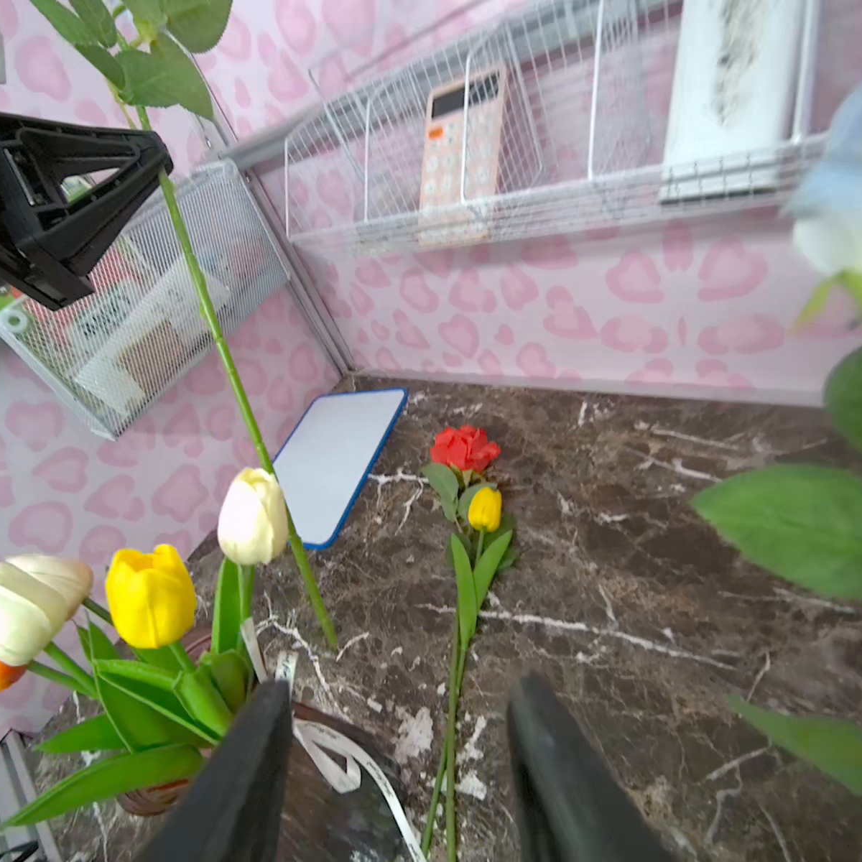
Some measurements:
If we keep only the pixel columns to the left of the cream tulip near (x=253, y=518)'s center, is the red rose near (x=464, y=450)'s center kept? no
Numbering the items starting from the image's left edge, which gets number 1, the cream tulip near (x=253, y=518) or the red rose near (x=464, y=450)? the cream tulip
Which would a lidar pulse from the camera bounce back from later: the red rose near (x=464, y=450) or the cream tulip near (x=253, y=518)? the red rose
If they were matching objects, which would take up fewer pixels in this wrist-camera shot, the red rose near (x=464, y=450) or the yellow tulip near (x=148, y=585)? the red rose
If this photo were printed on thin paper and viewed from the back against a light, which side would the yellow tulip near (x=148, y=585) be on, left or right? right
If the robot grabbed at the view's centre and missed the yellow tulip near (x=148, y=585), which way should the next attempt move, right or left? left
